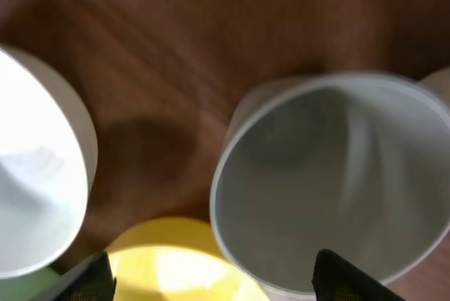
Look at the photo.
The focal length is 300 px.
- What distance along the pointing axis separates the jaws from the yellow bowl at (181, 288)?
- around 0.081 meters
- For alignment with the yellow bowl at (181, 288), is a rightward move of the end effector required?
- no
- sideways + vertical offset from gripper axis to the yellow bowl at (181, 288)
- left 0.024 meters and down 0.104 meters
